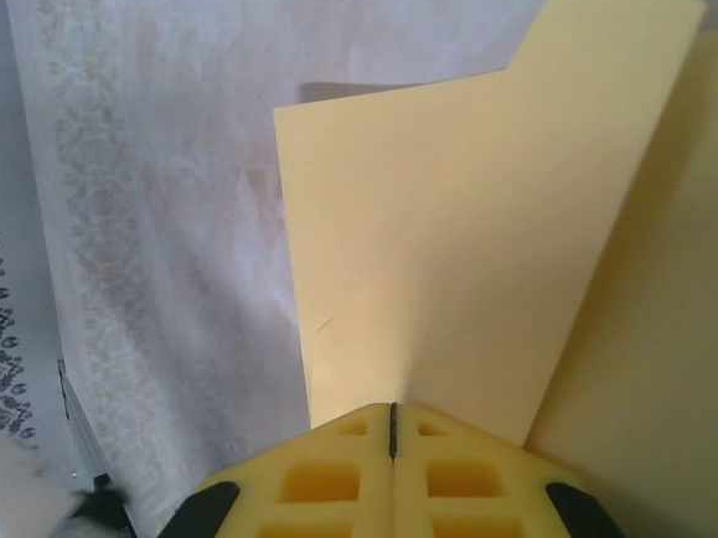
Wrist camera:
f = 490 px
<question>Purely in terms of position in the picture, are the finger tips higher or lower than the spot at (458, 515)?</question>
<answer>higher</answer>
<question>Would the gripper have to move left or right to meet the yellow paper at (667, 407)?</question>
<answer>right</answer>
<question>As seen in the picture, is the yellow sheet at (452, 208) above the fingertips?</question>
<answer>yes</answer>
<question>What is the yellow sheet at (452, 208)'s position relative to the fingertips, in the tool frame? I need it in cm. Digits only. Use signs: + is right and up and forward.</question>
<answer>+0.9, +4.4, +0.5</answer>
